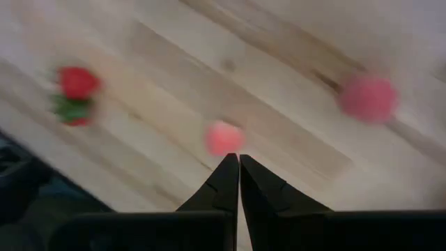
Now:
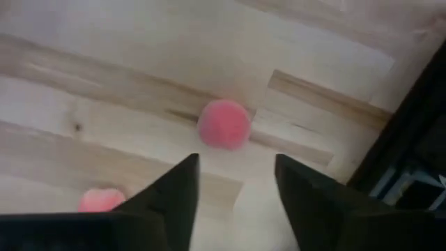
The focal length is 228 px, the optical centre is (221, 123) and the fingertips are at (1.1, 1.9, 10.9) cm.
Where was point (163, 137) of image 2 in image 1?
[299, 95]
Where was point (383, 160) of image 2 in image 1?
out of view
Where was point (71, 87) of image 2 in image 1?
[234, 28]
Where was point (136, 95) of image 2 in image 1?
[286, 47]
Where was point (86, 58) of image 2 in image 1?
[256, 4]
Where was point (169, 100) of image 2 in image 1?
[317, 61]
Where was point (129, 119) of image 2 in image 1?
[275, 70]
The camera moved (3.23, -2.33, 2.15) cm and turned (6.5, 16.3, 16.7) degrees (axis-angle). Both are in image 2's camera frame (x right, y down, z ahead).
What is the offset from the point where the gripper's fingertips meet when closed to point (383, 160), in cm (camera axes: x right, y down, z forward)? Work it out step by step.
Match in image 1: out of view, so can't triangulate
Estimated depth ~ 15.3 cm
Right of the camera = (x - centre x) * depth / focal length = (383 - 221) * 15.3 / 228 = 10.9 cm
Down from the camera = (y - centre y) * depth / focal length = (160 - 123) * 15.3 / 228 = 2.5 cm
From the fingertips = (right, down, depth) - fingertips = (10.9, 2.5, 15.3) - (1.1, 1.9, 10.9) = (9.8, 0.6, 4.4) cm
Would the fingertips close on that exact spot? no
